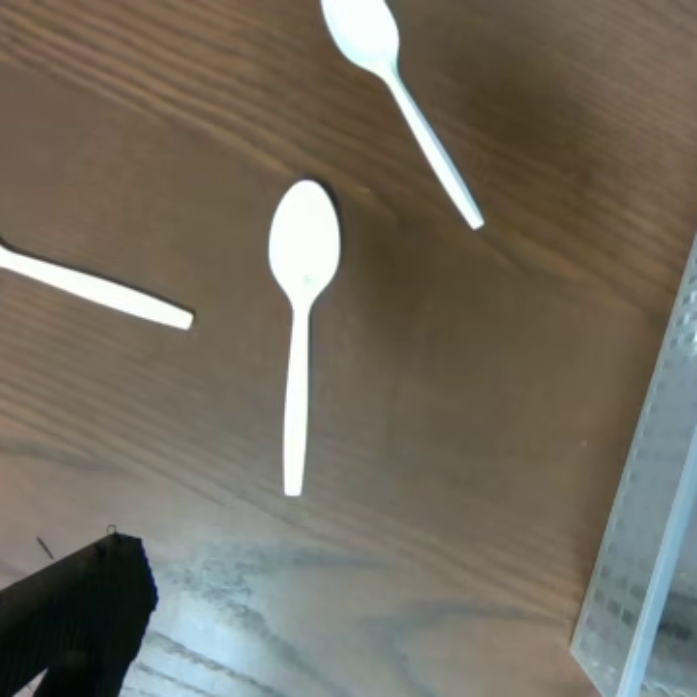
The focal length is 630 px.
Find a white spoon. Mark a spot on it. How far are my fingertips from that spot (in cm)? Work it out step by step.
Where the fingertips would meet: at (430, 572), depth ≈ 9.5 cm
White spoon: at (304, 241), depth ≈ 34.5 cm
Forward = object depth - fingertip depth = 34.5 - 9.5 = 25.0 cm
Right of the fingertips ≈ -7.1 cm
Down from the fingertips ≈ -9.3 cm
Total distance = √(forward² + right² + down²) = √(25.0² + (-7.1)² + (-9.3)²) = 27.6 cm
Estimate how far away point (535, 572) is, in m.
0.35
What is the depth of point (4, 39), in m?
0.34
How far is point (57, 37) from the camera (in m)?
0.34
